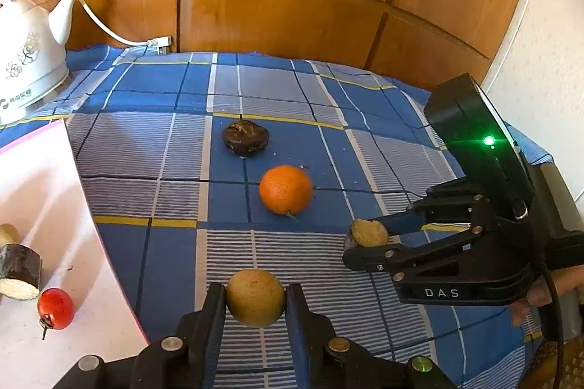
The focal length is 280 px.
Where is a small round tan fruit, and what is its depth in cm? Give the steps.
Pixel: (254, 293)
Endpoints: (255, 269), (255, 327)
Size in pixels = 327 − 269 = 58 px
True size ≈ 2.5 cm
Distance from the camera = focal length × true size ÷ size in pixels = 280 × 2.5 ÷ 58 = 12.1 cm
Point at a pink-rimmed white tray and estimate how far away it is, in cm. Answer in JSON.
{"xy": [39, 196], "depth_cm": 19.9}
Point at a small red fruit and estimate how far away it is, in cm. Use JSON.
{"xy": [56, 309], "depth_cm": 12.9}
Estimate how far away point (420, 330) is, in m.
0.18
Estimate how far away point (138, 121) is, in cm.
28.0
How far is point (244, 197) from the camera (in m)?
0.24
